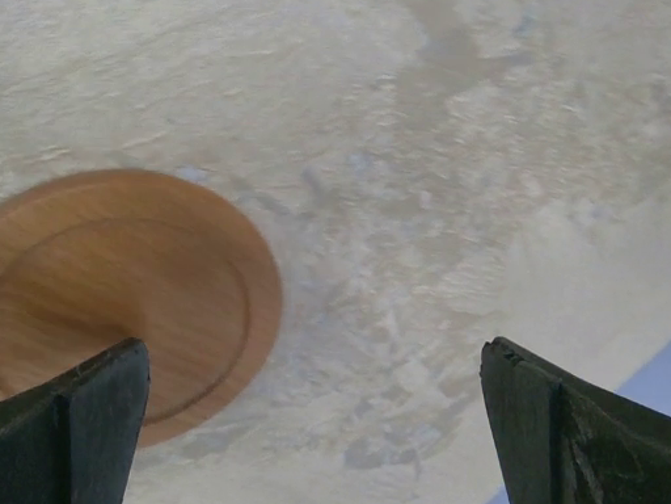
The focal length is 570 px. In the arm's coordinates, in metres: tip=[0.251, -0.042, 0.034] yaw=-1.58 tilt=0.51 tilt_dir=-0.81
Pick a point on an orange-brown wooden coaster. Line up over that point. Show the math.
Orange-brown wooden coaster: pixel (114, 256)
Spot straight below the gripper: (278, 291)
Error right in the picture ≈ -0.044 m
Error up in the picture ≈ 0.023 m
Picture right, in the arm's axes = (cos(yaw), sin(yaw)) = (cos(-1.58), sin(-1.58)) = (-0.009, -1.000)
Picture up, in the arm's axes = (-sin(yaw), cos(yaw)) = (1.000, -0.009)
Move = error right × picture right + error up × picture up = -0.044 × (-0.009, -1.000) + 0.023 × (1.000, -0.009) = (0.023, 0.044) m
Goal = tip + move = (0.251, -0.042) + (0.023, 0.044) = (0.274, 0.002) m
Distance to move = √(0.023² + 0.044²) = 0.050 m
Already lined up (within 0.02 m)? 0.050 ≥ 0.02, so no
